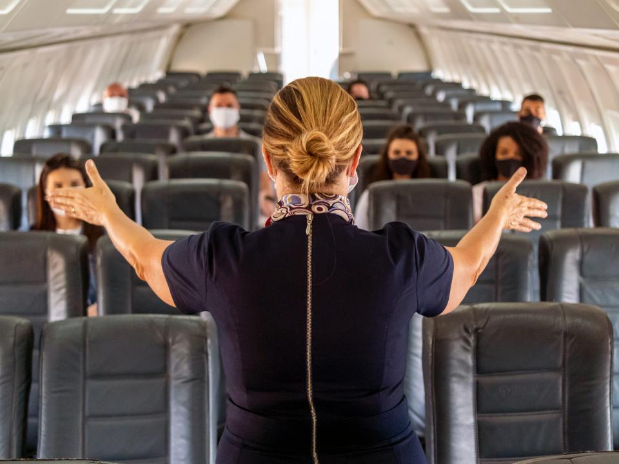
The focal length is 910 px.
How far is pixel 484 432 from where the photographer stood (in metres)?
2.81

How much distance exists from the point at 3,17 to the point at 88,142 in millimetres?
1205

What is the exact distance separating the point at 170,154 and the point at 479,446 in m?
4.90

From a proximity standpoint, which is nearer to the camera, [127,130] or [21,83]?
[127,130]

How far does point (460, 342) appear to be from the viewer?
275cm

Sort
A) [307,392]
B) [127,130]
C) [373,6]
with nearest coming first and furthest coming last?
[307,392], [127,130], [373,6]

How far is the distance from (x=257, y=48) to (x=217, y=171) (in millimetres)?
18672

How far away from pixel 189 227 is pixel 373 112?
560 cm

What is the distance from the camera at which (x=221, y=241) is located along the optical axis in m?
1.95

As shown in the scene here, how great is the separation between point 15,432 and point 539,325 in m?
1.64

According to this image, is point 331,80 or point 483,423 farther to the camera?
point 483,423

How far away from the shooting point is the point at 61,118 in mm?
14961

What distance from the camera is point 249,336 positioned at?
1949mm

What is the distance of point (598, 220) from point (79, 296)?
2.83 metres

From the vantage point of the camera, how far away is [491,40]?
16.0m

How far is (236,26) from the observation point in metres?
23.9

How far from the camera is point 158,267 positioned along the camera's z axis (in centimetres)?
207

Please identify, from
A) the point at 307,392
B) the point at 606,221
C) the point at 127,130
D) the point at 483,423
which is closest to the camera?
the point at 307,392

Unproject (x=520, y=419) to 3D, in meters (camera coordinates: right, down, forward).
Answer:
(0.66, 0.58, 2.83)

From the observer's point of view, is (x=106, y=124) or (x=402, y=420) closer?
(x=402, y=420)

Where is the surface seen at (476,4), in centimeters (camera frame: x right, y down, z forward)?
(213, -290, 1159)

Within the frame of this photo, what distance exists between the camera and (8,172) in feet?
21.0

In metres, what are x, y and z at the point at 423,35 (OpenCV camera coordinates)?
(2.97, -5.14, 23.78)
